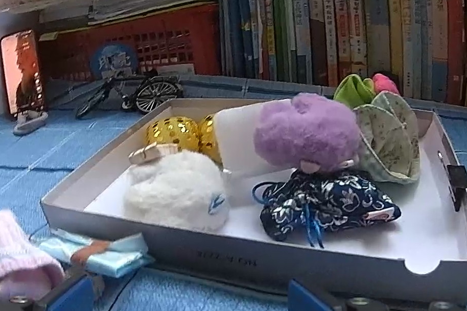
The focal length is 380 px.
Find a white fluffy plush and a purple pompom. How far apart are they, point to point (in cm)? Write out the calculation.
White fluffy plush: pixel (177, 189), depth: about 26.0 cm
Purple pompom: pixel (306, 136), depth: about 24.5 cm
Gap in the image plane: about 9.3 cm
Depth gap = 26.0 - 24.5 = 1.5 cm
Total distance = sqrt(gap in the image plane^2 + depth gap^2) = sqrt(9.3^2 + 1.5^2) = 9.4 cm
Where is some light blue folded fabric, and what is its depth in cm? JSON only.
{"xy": [104, 257], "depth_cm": 22.5}
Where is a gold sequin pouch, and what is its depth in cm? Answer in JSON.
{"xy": [172, 132], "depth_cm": 35.0}
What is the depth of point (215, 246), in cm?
21.9
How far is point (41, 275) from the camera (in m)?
0.211
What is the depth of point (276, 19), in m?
0.516
